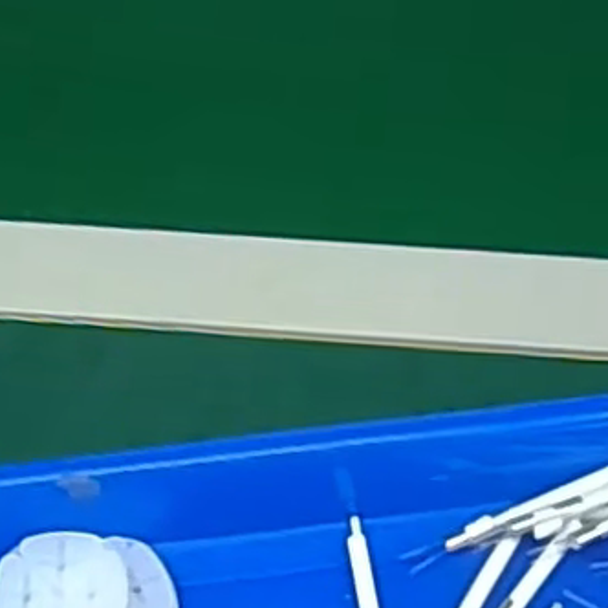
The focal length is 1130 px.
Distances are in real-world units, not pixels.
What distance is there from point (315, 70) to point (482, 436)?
582mm

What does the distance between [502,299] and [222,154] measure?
1.738 ft

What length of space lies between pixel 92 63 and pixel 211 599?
1.986ft

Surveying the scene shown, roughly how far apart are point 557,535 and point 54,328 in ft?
0.544

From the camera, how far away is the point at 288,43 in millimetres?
876

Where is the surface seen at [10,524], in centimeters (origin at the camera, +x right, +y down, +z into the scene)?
(-8.0, 6.0, 30.7)

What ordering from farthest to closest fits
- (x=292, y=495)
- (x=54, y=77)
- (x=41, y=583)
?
(x=54, y=77)
(x=292, y=495)
(x=41, y=583)

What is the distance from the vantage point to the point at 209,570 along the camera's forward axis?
316 millimetres

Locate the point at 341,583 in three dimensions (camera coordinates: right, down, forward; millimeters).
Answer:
(11, 78, 314)

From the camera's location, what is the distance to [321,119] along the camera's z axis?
2.939 ft

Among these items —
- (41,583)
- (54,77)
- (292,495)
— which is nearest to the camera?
(41,583)

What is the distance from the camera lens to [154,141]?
876 mm

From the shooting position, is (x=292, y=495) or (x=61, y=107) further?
(x=61, y=107)

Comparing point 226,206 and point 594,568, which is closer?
point 594,568

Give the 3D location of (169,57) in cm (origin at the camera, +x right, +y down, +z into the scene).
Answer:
(-10.0, -18.3, 86.0)

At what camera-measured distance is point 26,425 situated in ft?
1.152

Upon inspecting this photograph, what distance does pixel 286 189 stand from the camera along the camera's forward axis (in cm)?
90.7

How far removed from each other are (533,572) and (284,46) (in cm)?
63.1

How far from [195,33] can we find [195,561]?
610 millimetres

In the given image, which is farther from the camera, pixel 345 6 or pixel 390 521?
pixel 345 6

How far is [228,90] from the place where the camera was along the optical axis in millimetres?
880

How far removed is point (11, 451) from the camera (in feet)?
1.152

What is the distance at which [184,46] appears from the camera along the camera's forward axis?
86.1 cm
